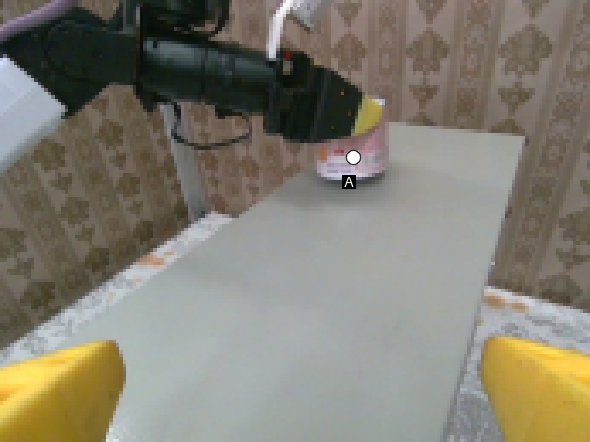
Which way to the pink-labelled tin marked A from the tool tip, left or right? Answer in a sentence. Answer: I'd say right.
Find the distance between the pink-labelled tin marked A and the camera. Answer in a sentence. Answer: It's about 33.6 centimeters away.
